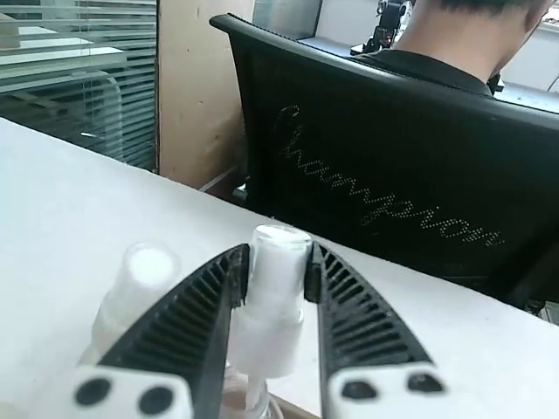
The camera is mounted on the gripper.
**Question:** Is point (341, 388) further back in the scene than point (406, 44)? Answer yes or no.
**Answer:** No

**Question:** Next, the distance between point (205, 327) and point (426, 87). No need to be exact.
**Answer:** 0.30 m

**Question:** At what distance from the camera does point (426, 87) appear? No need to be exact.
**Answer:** 0.33 m

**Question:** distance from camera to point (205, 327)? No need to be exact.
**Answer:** 0.10 m

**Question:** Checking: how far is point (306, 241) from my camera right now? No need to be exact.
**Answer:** 0.14 m

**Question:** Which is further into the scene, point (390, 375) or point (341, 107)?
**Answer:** Point (341, 107)

